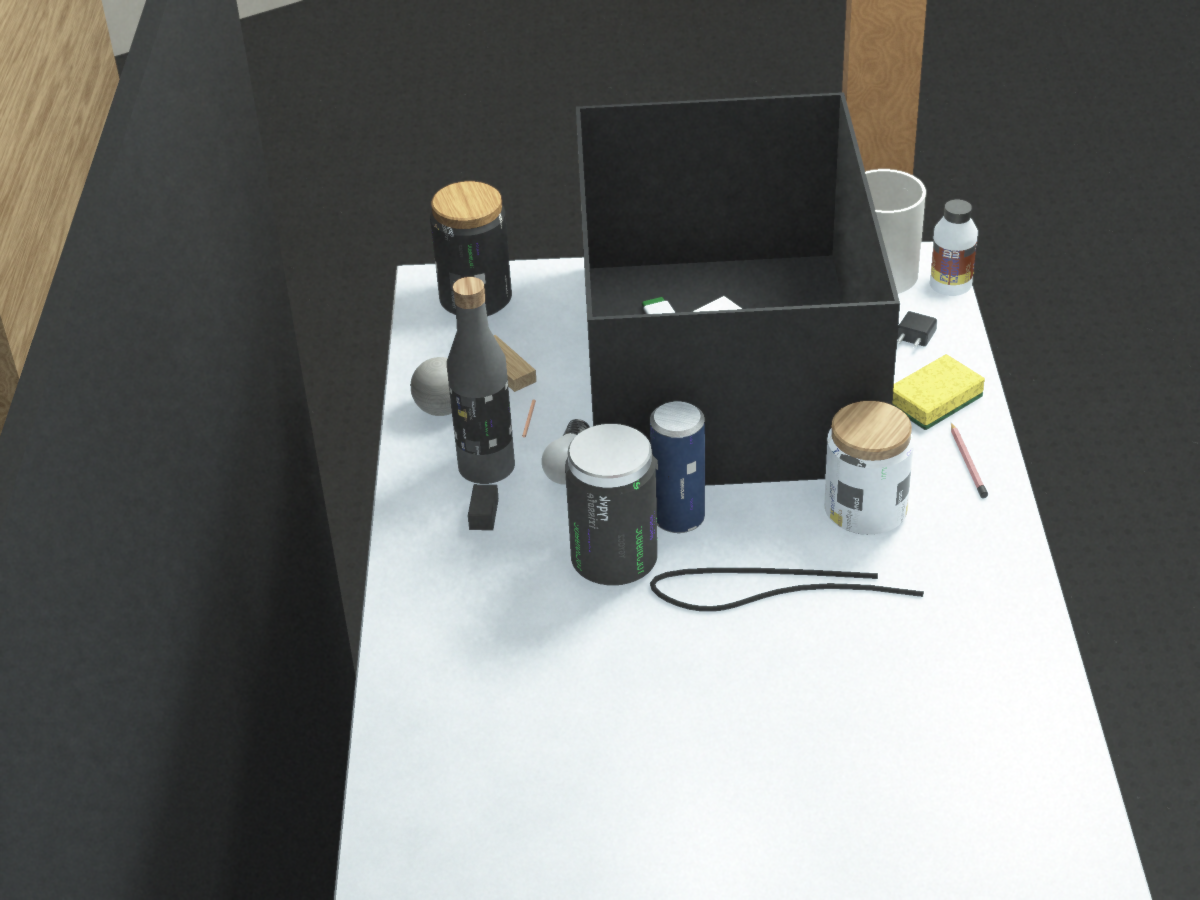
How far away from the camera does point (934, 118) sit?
4179 millimetres

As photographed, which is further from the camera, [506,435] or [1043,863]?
[506,435]

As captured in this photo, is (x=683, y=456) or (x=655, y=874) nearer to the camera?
(x=655, y=874)

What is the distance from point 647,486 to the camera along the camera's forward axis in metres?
1.81

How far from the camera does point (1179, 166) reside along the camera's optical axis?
13.113 feet

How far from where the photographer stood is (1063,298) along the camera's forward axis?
3662 mm

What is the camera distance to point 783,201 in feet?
7.31

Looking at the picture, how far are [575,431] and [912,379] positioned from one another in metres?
0.37

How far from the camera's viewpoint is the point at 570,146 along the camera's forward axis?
4.15m

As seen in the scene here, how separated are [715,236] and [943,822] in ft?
2.80

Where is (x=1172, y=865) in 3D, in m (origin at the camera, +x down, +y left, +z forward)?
(0.575, -0.792, 2.655)

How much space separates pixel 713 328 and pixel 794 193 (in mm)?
429

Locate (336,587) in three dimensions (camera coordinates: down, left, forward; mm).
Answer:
(189, 362, 2634)

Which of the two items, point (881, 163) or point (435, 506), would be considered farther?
point (881, 163)

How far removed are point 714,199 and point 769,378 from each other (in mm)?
399

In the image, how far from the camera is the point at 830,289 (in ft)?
7.31

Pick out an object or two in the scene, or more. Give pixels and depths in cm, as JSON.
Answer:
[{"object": "pencil", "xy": [969, 462], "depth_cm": 198.0}]

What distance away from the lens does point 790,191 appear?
222.0 centimetres
